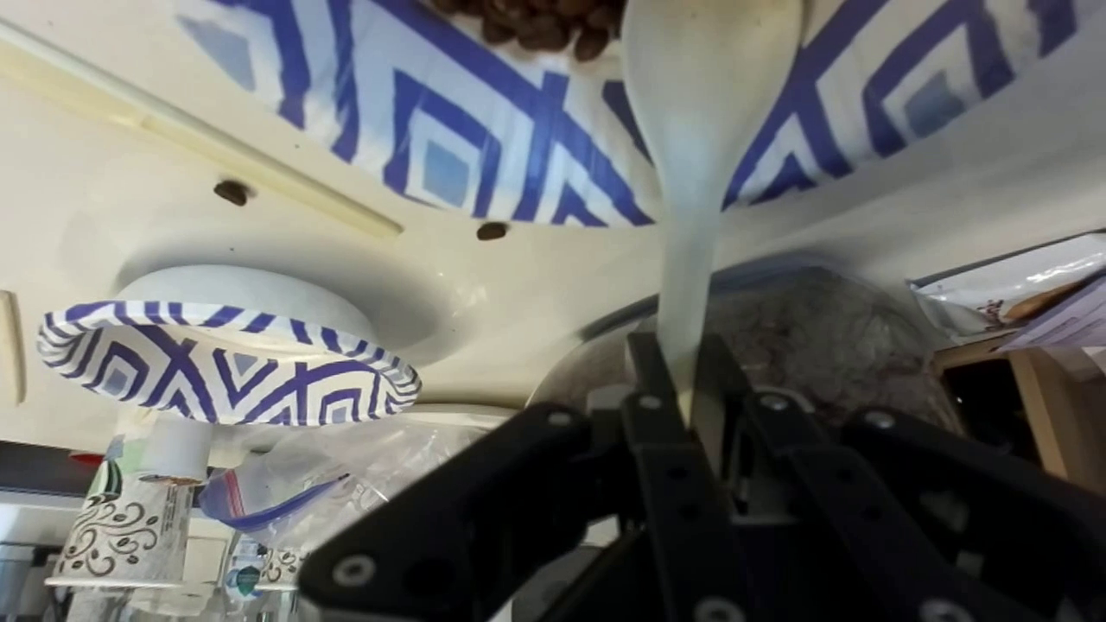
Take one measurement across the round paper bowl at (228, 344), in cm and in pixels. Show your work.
True size ≈ 12.6 cm
Edges: (38, 339), (383, 349)
Apparent size = √((383 − 38)² + (349 − 339)²) = 345 px
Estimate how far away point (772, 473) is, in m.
0.11
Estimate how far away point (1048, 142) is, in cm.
18.4
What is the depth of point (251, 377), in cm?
33.6
